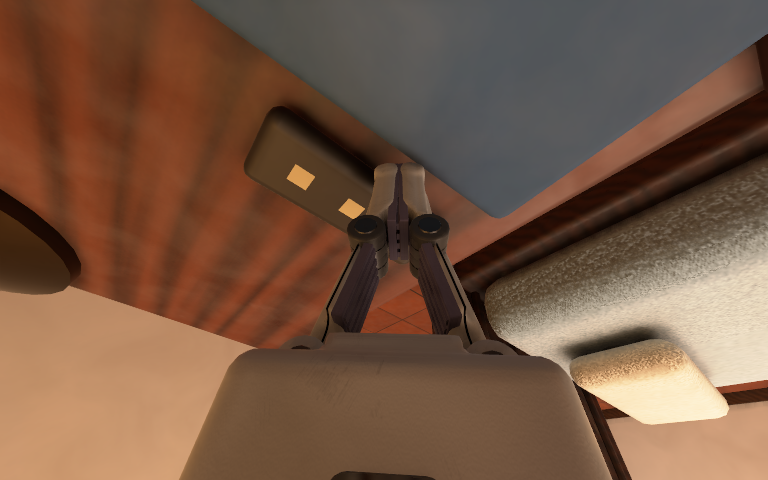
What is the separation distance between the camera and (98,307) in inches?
53.03

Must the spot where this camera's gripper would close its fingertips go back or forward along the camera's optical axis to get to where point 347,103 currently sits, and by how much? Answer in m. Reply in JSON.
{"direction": "back", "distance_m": 0.019}

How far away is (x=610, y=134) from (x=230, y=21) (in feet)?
0.52

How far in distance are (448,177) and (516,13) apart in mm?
65

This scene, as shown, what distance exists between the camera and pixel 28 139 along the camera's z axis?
167 millimetres

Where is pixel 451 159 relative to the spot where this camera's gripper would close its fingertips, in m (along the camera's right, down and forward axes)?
(0.025, -0.018, -0.005)

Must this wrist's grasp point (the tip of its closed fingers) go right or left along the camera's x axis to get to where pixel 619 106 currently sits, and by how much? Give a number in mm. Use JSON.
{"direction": "right", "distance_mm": 87}

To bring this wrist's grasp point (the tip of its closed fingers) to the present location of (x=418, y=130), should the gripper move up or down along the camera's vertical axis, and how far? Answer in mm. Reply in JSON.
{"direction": "up", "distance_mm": 28}

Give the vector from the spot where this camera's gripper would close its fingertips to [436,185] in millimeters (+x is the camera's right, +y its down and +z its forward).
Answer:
(26, -14, 39)

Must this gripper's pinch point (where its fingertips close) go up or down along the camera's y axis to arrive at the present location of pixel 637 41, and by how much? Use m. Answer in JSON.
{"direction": "up", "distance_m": 0.049}

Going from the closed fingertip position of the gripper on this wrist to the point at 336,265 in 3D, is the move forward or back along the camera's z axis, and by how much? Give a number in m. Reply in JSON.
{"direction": "forward", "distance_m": 0.103}

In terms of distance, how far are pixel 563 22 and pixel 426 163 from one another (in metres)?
0.07

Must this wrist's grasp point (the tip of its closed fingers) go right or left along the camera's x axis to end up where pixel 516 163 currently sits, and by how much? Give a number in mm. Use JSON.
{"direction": "right", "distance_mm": 56}

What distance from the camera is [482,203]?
148 millimetres

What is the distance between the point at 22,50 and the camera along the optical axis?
133mm

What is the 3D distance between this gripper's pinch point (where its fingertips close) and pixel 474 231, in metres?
0.09

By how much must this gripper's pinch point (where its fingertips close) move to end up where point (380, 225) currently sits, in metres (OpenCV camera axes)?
(-0.009, 0.015, -0.032)

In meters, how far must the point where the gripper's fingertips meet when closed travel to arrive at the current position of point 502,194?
0.06

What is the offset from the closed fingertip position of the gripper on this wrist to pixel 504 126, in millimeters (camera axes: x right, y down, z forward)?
(45, -29, -17)

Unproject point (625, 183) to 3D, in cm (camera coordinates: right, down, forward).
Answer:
(61.4, -14.4, 68.8)
